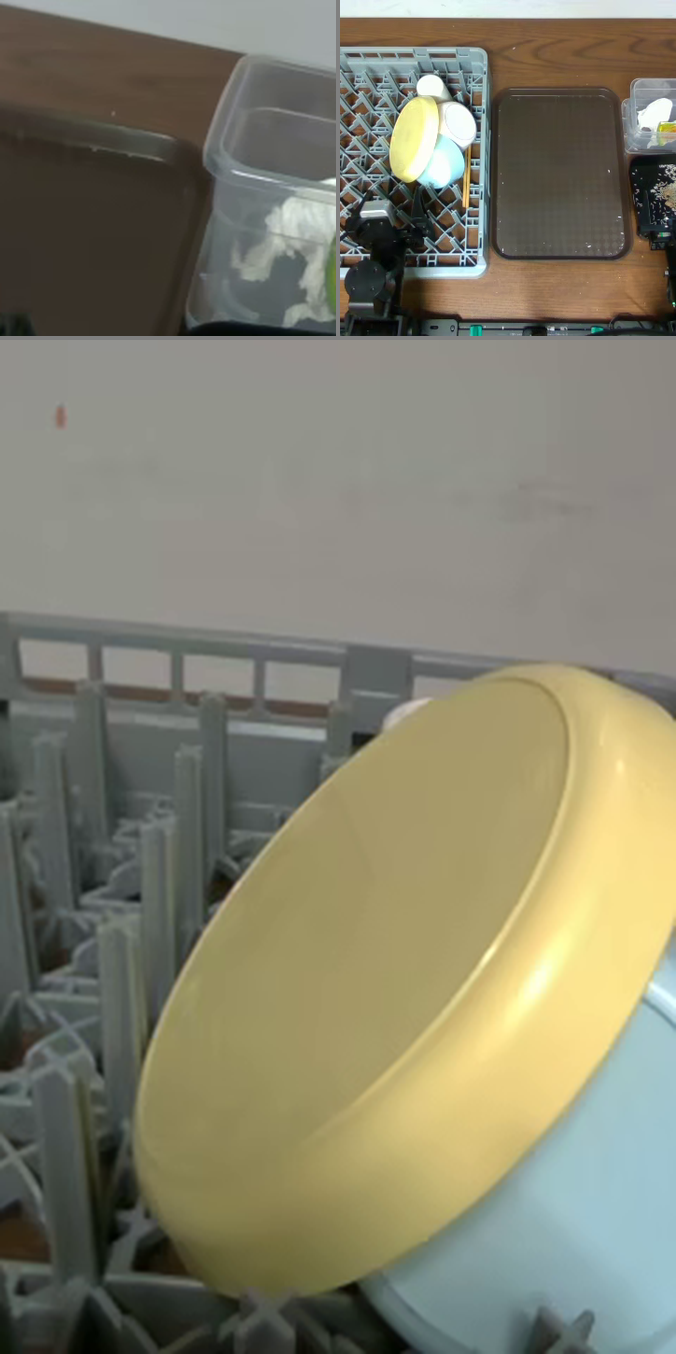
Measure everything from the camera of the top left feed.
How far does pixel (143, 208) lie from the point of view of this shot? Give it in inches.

About 15.2 inches from the camera.

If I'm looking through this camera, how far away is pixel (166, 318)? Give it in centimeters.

Approximately 31.2 centimeters.

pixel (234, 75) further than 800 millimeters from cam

no

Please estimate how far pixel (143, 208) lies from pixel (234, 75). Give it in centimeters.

~11.1 centimeters

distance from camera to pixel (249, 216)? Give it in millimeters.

I'd estimate 263 millimeters.

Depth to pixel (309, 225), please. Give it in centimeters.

Somewhere near 25.9 centimeters.

